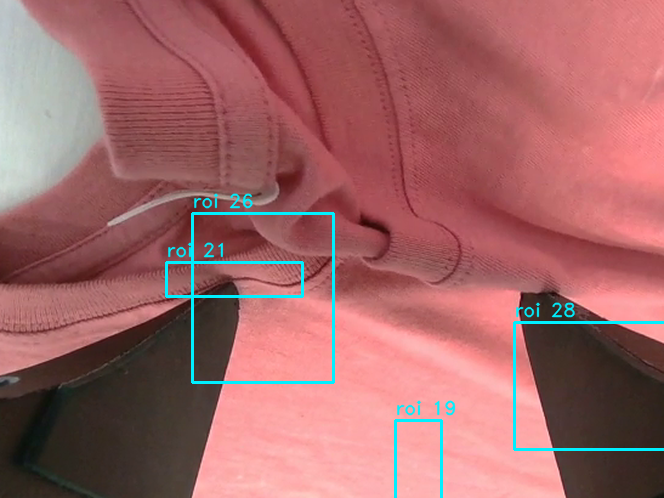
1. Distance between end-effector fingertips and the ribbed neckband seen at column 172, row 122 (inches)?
~3.1 inches
